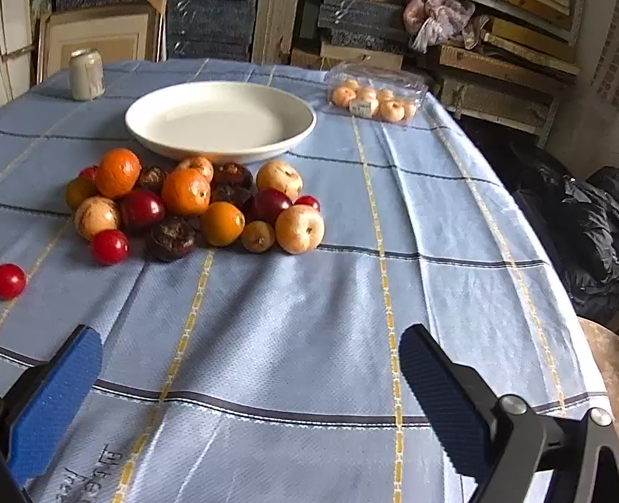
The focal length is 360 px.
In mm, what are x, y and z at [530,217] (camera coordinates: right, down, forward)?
(705, -93, 988)

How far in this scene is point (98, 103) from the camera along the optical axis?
20.17 inches

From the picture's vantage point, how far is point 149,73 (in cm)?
64.5

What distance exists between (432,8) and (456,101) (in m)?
0.403

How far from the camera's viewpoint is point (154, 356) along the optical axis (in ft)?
0.744

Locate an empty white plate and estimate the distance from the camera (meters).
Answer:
[220, 123], 0.481 meters

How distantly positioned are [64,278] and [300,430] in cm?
22.5

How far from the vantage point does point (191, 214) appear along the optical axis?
0.314m

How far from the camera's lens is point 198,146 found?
42.3 centimetres

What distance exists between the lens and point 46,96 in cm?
51.0

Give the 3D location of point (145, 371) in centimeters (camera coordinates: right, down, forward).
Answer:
(-10.7, 8.3, 21.6)

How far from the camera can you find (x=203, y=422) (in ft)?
0.652

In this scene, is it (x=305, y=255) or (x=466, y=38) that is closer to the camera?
(x=305, y=255)

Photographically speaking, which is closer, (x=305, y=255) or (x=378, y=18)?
(x=305, y=255)

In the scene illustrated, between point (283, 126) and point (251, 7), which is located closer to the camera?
point (283, 126)

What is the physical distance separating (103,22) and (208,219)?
4.816ft

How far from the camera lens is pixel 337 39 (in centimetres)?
129.7

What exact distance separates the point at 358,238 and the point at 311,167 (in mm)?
131
